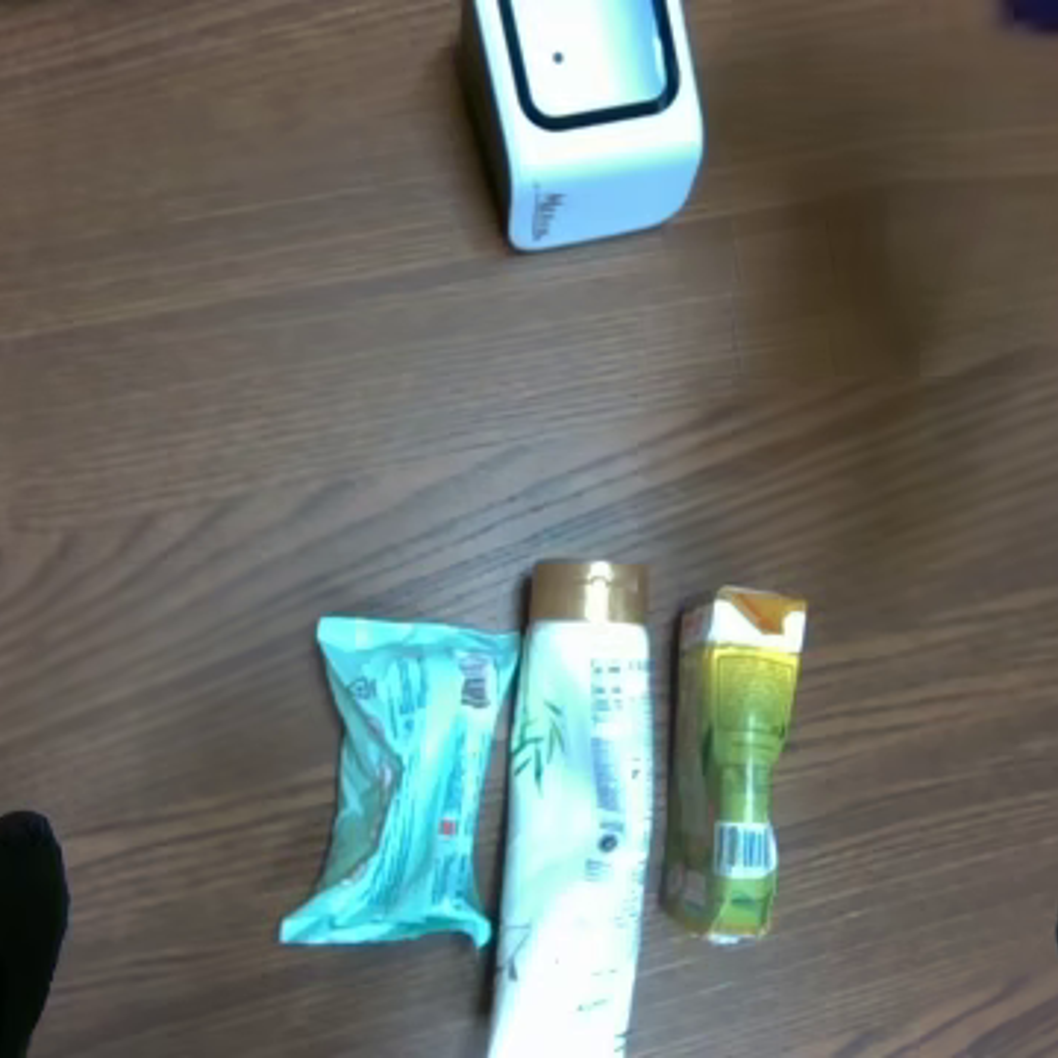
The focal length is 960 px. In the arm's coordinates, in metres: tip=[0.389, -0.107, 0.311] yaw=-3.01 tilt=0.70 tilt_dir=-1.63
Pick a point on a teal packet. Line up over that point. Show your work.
Teal packet: pixel (415, 674)
Where the gripper would land: (423, 778)
Error right in the picture ≈ -0.005 m
Error up in the picture ≈ 0.041 m
Picture right, in the arm's axes = (cos(yaw), sin(yaw)) = (cos(-3.01), sin(-3.01)) = (-0.991, -0.131)
Picture up, in the arm's axes = (-sin(yaw), cos(yaw)) = (0.131, -0.991)
Move = error right · picture right + error up · picture up = -0.005 · (-0.991, -0.131) + 0.041 · (0.131, -0.991) = (0.010, -0.040) m
New position = tip + move = (0.389, -0.107) + (0.010, -0.040) = (0.399, -0.147) m
Length of the move = √(0.010² + (-0.040)²) = 0.041 m
Lined up before the move (within 0.02 m)? 0.041 ≥ 0.02, so no
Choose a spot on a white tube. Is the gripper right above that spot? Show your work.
White tube: pixel (580, 794)
Where the gripper would land: (423, 778)
Error right in the picture ≈ 0.061 m
Error up in the picture ≈ -0.005 m
Picture right, in the arm's axes = (cos(yaw), sin(yaw)) = (cos(-3.01), sin(-3.01)) = (-0.991, -0.131)
Picture up, in the arm's axes = (-sin(yaw), cos(yaw)) = (0.131, -0.991)
Move = error right · picture right + error up · picture up = 0.061 · (-0.991, -0.131) + (-0.005) · (0.131, -0.991) = (-0.061, -0.003) m
New position = tip + move = (0.389, -0.107) + (-0.061, -0.003) = (0.328, -0.110) m
Length of the move = √((-0.061)² + (-0.003)²) = 0.061 m
Lined up (within 0.02 m)? 0.061 ≥ 0.02, so no
